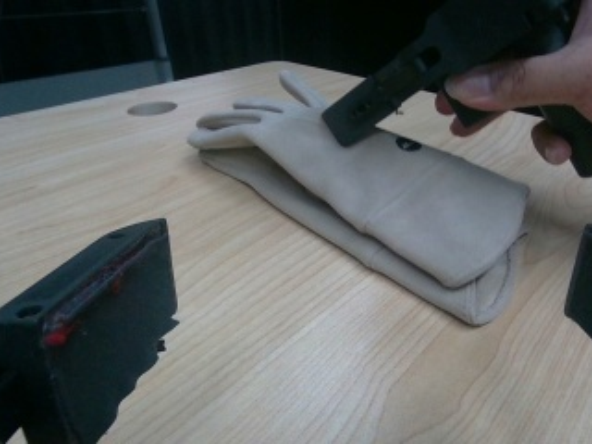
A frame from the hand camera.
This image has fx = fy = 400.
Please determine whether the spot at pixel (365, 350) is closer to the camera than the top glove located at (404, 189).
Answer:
Yes.
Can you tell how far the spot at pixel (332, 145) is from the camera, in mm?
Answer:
Roughly 233 millimetres from the viewpoint.
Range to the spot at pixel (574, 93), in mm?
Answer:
Estimated at 160 millimetres.
